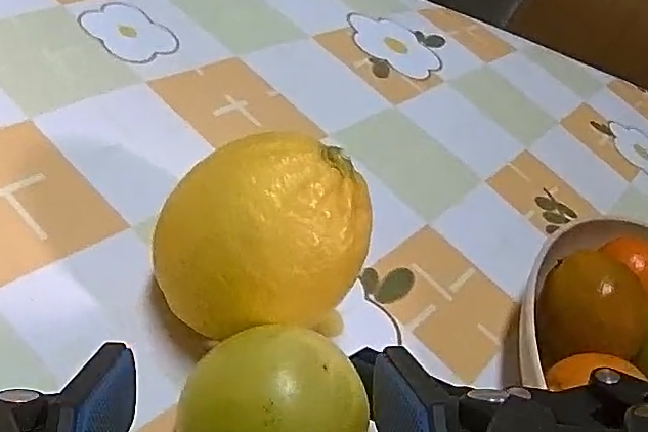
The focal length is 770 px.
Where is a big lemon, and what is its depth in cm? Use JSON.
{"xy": [266, 230], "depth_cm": 18.4}
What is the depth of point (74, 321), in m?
0.21
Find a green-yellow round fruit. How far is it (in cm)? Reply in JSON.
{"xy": [277, 396], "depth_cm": 16.5}
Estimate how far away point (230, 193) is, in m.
0.19
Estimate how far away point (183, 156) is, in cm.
27.4
